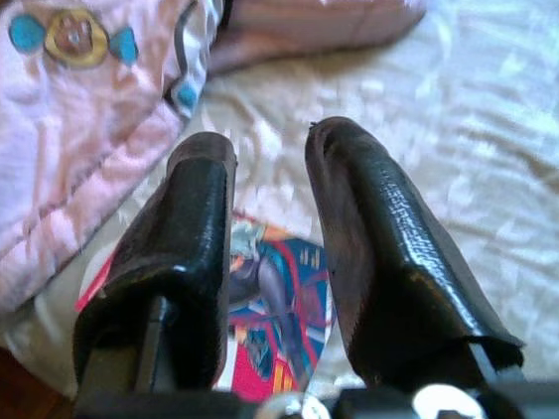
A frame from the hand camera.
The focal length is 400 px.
Distance of the spot at 217,61 from the lens?
Answer: I'd say 47.0 cm.
Camera-to-spot at 5,263 range?
Answer: 34.4 cm from the camera.
Which is closer to where the photo was taken from, the spot at 49,78 or the spot at 273,341?
Answer: The spot at 273,341.
what's the real distance the spot at 0,152 to the spot at 31,294
Answer: Estimated: 13.5 cm.
How far back from the lens is the spot at 203,87?
Answer: Looks like 46.7 cm.
Can you measure the spot at 203,87 to the spot at 273,341?
Answer: roughly 30.0 cm
depth from camera for the spot at 0,152
Answer: It's about 36.2 cm away.
